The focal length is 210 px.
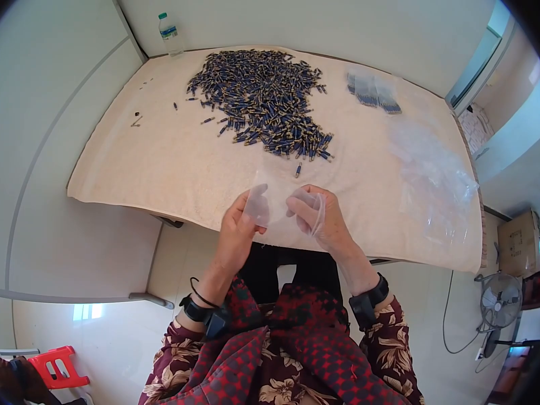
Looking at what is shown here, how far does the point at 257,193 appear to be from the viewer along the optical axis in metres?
0.313

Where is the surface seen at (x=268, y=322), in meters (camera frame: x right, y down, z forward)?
(-0.001, 0.261, 0.401)

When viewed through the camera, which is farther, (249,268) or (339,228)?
(249,268)

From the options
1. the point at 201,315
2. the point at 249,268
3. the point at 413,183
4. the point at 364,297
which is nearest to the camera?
the point at 364,297

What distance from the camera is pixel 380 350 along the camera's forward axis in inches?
9.52

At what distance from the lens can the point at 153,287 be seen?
1.039m

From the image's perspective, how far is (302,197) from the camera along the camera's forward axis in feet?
1.051

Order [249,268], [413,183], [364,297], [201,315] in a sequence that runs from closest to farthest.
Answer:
1. [364,297]
2. [201,315]
3. [413,183]
4. [249,268]

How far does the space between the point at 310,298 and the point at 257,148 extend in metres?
0.390

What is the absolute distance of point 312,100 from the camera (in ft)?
1.713

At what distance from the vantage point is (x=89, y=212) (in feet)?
2.148

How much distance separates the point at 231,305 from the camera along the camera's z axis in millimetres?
491

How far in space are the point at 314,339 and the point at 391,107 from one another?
2.131 ft

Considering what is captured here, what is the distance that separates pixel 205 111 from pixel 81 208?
0.693 m

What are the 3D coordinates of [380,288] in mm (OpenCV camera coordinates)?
(191, 145, 296)

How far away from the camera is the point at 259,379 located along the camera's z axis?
0.619 ft

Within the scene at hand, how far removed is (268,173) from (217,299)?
0.884 ft

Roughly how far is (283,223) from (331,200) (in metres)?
0.111

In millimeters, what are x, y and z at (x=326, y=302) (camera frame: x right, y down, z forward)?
(155, 267, 498)

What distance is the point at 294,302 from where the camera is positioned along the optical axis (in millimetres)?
467

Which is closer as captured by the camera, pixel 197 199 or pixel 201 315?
pixel 201 315

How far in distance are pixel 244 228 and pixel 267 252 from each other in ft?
1.369
